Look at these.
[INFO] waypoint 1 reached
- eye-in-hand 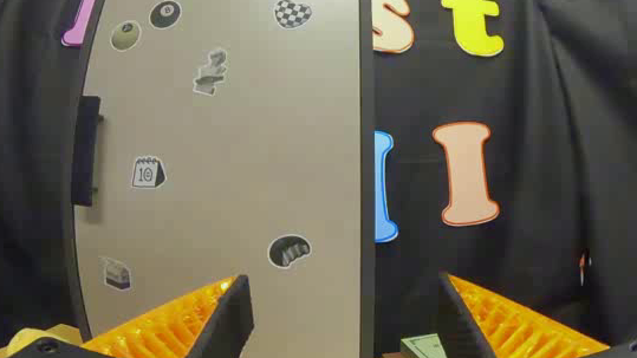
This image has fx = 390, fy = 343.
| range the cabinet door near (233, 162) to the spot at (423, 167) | 0.675m |
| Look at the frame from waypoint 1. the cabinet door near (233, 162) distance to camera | 0.418m |
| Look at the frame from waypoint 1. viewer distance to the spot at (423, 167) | 0.981m |
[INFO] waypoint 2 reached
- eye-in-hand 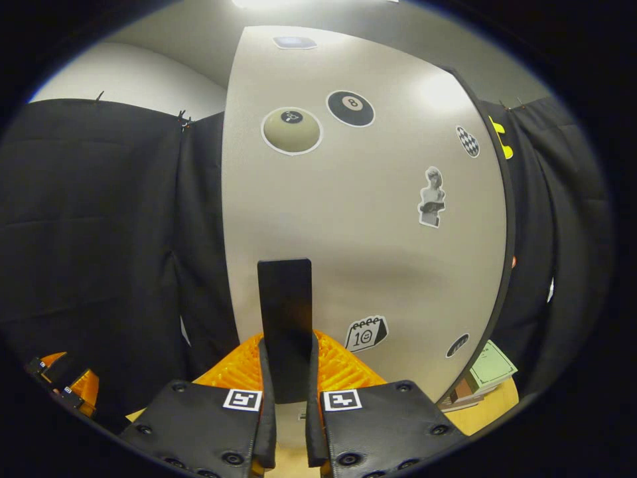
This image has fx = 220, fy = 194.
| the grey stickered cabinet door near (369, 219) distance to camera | 0.156m |
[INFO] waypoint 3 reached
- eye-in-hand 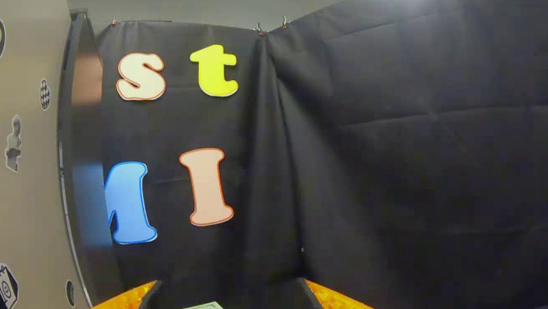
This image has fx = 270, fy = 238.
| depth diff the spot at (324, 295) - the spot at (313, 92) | -0.813m |
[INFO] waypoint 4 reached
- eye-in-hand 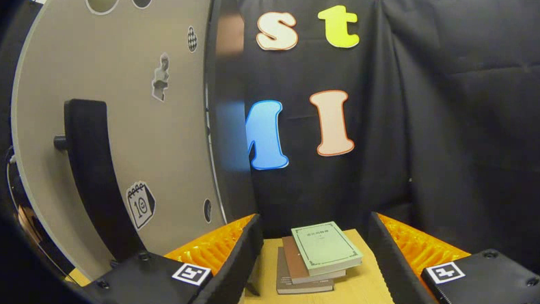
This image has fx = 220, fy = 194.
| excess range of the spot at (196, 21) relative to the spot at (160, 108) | 0.064m |
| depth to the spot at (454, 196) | 0.549m |
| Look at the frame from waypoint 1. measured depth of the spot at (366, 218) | 0.412m |
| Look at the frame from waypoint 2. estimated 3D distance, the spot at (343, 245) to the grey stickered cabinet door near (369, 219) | 0.031m |
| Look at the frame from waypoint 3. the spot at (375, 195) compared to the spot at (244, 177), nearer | The spot at (375, 195) |
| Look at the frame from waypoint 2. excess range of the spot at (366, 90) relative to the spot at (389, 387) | 0.096m |
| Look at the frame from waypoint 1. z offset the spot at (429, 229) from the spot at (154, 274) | 0.565m |
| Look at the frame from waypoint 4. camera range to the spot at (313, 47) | 0.804m |
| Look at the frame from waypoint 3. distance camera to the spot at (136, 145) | 0.754m |
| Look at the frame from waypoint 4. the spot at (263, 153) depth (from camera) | 0.813m |
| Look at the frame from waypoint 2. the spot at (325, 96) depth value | 0.149m |
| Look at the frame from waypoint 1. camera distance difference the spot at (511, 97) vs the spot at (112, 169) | 0.543m |
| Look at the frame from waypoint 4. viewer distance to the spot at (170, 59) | 0.245m |
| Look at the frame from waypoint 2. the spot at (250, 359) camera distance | 0.091m |
